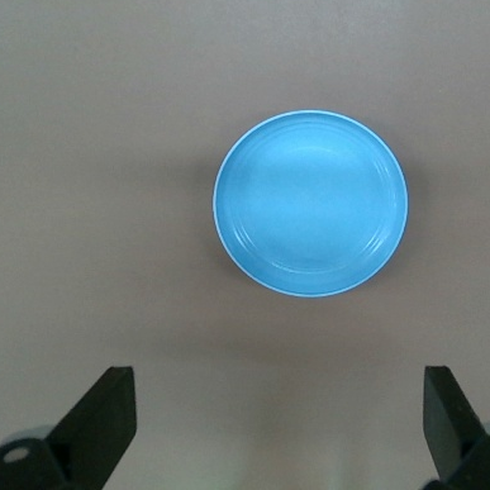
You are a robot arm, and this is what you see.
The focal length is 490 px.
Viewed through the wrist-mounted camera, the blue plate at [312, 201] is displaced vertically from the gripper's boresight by two centimetres up.
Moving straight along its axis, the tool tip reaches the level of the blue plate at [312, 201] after thirty-six centimetres.
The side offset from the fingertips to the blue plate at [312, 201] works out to one centimetre right.
